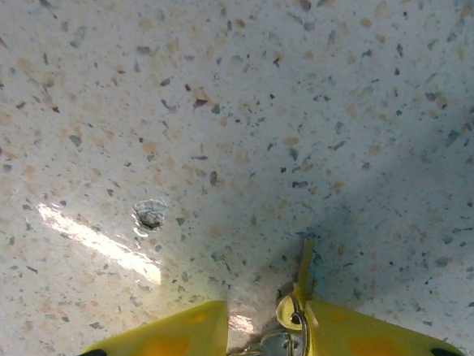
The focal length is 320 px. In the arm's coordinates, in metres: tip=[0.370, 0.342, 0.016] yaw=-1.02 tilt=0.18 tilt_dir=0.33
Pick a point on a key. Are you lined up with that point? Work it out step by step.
Key: at (276, 348)
Going straight down, the gripper lands at: (265, 312)
Error right in the picture ≈ 0.002 m
Error up in the picture ≈ -0.013 m
Picture right, in the arm's axes = (cos(yaw), sin(yaw)) = (cos(-1.02), sin(-1.02)) = (0.523, -0.852)
Picture up, in the arm's axes = (-sin(yaw), cos(yaw)) = (0.852, 0.523)
Move = error right * picture right + error up * picture up = 0.002 * (0.523, -0.852) + (-0.013) * (0.852, 0.523) = (-0.010, -0.009) m
New position = tip + move = (0.370, 0.342) + (-0.010, -0.009) = (0.360, 0.333) m
Distance to move = sqrt((-0.010)^2 + (-0.009)^2) = 0.013 m
Lined up (within 0.02 m)? 0.013 < 0.02, so yes
